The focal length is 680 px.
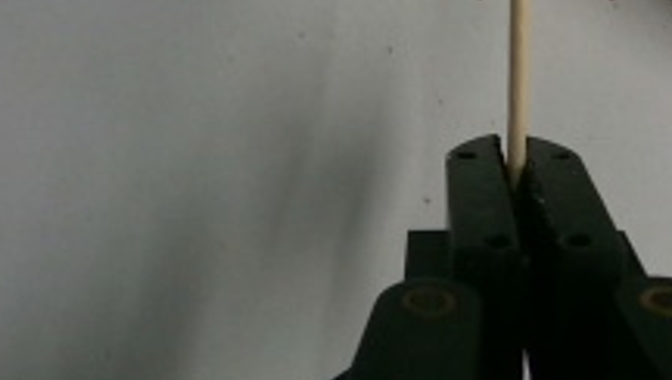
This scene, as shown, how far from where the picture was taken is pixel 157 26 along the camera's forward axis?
0.317ft

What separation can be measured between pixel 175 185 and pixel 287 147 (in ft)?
0.06

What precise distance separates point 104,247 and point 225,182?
0.02 meters

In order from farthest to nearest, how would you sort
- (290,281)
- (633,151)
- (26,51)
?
1. (633,151)
2. (290,281)
3. (26,51)

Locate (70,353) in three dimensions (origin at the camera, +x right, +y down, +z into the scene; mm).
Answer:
(-34, 21, 97)

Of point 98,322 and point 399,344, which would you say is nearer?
point 399,344

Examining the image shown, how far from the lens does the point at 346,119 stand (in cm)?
11.6

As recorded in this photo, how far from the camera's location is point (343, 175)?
11.8cm

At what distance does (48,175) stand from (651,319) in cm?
7.4

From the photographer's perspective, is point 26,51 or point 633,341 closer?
point 633,341

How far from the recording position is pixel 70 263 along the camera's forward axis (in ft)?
0.31

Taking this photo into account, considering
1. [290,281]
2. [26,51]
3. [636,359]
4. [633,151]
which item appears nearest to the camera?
[636,359]

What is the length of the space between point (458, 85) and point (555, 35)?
0.03 metres

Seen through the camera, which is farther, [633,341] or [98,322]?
[98,322]

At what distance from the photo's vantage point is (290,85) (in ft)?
0.36

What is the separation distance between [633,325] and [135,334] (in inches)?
2.72

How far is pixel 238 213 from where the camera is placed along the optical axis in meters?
0.11

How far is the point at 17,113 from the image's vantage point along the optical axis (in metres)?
0.09

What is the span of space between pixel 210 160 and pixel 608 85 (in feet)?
0.34

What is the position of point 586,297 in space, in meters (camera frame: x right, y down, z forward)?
(0.027, 0.012, 0.070)

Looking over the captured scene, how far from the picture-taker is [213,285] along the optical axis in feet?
0.35

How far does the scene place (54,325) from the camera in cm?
9.6

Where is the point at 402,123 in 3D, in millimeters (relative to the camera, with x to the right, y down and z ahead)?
(13, -12, 123)
